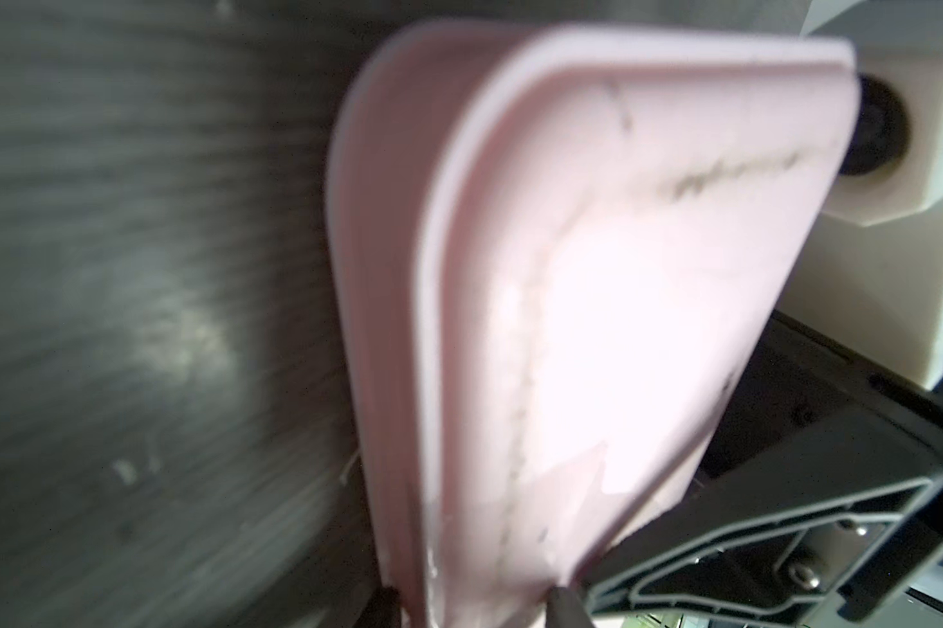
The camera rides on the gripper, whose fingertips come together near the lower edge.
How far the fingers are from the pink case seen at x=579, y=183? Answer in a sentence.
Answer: Right now, the pink case seen at x=579, y=183 is 8.6 cm from the gripper tips.
